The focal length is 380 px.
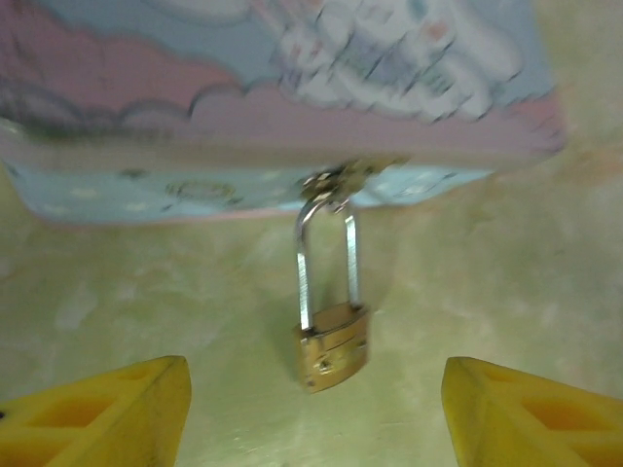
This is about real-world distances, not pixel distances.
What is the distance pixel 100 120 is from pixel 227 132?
0.021m

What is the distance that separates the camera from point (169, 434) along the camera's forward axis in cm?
8.1

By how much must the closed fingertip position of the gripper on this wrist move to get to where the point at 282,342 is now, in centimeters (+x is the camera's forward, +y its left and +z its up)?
(5.1, 1.2, -1.2)

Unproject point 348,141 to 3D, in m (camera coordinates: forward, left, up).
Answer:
(0.087, -0.008, 0.021)

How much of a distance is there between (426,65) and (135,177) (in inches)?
3.25

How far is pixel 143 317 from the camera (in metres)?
0.125

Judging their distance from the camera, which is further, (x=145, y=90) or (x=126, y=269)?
(x=126, y=269)

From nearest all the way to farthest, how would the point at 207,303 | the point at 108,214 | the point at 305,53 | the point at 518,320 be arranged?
the point at 305,53, the point at 108,214, the point at 207,303, the point at 518,320

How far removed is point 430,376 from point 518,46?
142mm

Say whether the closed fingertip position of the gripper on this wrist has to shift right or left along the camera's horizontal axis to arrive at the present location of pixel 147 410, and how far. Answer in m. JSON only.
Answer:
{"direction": "left", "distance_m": 0.031}

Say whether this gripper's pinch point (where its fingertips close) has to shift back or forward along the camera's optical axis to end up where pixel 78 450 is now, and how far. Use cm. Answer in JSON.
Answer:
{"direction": "back", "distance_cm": 4.2}

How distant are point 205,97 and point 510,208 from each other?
225 millimetres

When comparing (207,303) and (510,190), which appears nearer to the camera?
(207,303)

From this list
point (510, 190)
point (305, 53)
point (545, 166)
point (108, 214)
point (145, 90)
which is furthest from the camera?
point (545, 166)

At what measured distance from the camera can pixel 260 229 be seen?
152 millimetres

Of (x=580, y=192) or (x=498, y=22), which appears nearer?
(x=498, y=22)

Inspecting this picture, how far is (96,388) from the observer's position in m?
0.072

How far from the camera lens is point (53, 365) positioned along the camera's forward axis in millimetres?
110

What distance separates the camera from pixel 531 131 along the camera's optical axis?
0.421ft

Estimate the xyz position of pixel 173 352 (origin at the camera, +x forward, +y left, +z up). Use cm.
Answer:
(12.7, 4.6, -4.0)

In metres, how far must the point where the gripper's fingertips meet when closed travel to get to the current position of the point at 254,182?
0.047

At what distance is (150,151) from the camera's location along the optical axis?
0.067m

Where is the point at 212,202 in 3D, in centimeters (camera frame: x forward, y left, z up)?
(12.0, 3.1, 1.0)

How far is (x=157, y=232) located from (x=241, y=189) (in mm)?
43

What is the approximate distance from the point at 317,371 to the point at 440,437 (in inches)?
3.24

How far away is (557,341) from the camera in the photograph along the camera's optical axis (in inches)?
9.28

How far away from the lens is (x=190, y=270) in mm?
135
